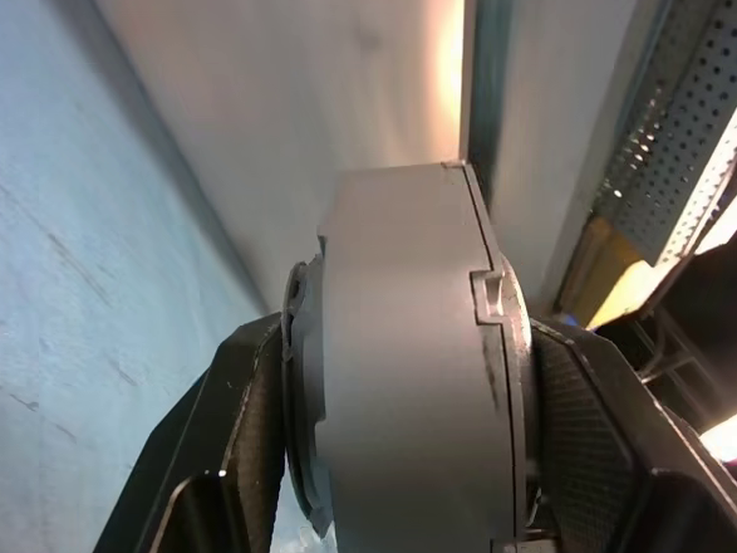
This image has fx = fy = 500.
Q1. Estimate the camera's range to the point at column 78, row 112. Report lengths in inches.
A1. 11.6in from the camera.

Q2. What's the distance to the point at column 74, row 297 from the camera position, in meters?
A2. Approximately 0.204m.

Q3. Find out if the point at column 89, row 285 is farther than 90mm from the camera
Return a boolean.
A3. true

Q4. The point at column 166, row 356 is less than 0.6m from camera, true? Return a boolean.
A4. true

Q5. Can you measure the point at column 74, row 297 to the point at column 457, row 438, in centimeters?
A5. The distance is about 19.0cm.

